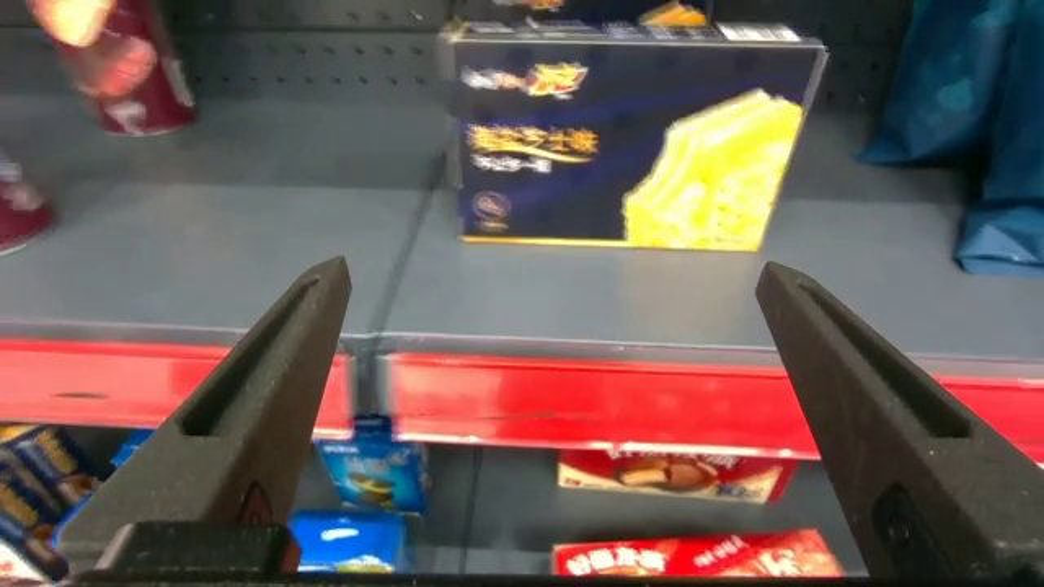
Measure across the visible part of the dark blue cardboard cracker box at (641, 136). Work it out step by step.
True size ≈ 16.9 cm
Opposite edges: (451, 134), (796, 138)
Size in the image = √((796 − 451)² + (138 − 134)²) = 345 px
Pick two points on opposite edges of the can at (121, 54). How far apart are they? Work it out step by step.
True size ≈ 7.0 cm
Opposite edges: (73, 79), (166, 32)
Size in the image = √((166 − 73)² + (79 − 32)²) = 104 px
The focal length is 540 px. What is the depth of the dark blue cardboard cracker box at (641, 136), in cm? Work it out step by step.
Distance from the camera = focal length × true size ÷ size in the image = 540 × 16.9 ÷ 345 = 26.5 cm
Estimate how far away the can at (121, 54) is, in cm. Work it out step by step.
Distance from the camera = focal length × true size ÷ size in the image = 540 × 7.0 ÷ 104 = 36.3 cm
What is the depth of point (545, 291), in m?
0.28
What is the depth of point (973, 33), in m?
0.34
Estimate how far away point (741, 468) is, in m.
0.61
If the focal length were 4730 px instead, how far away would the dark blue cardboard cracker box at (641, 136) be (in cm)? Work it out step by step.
Distance from the camera = focal length × true size ÷ size in the image = 4730 × 16.9 ÷ 345 = 231.7 cm
